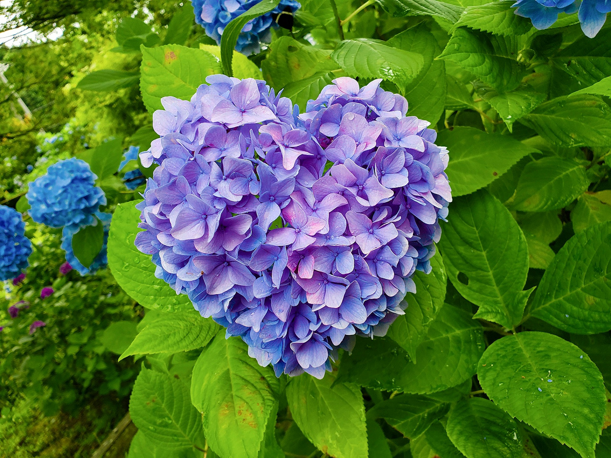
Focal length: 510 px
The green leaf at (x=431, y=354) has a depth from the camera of 349 millimetres.
